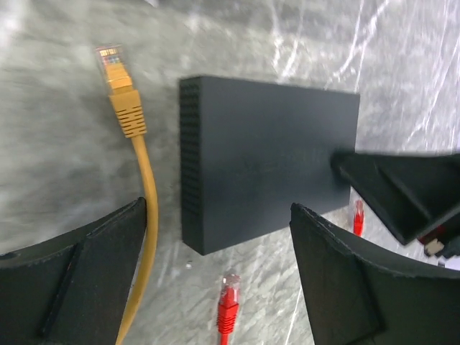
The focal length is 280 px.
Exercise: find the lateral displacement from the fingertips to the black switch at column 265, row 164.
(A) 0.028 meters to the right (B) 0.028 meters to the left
A
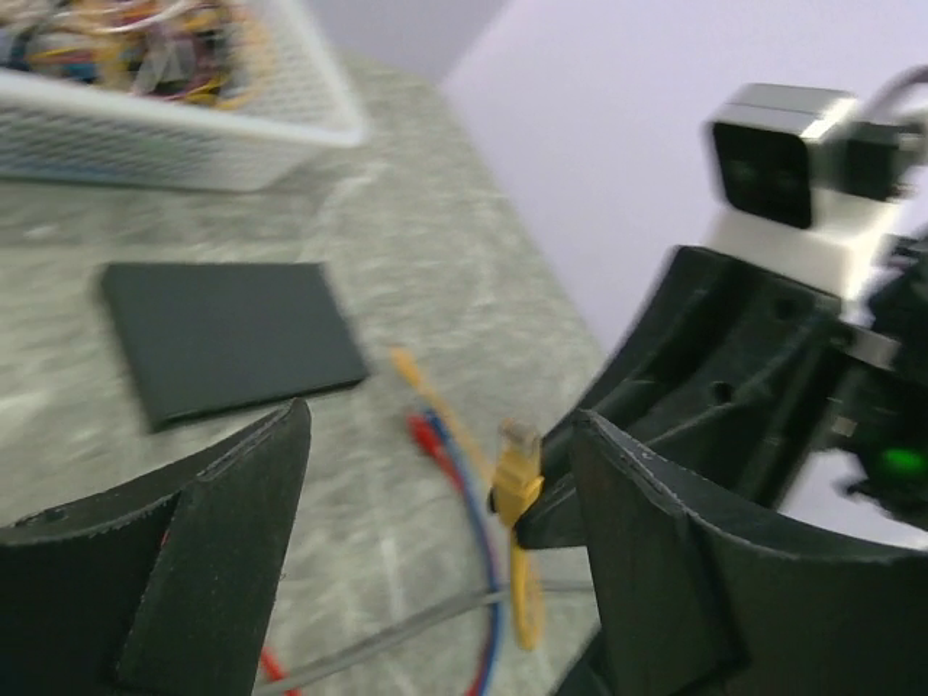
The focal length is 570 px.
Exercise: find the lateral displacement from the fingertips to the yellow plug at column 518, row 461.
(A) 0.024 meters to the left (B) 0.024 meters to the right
B
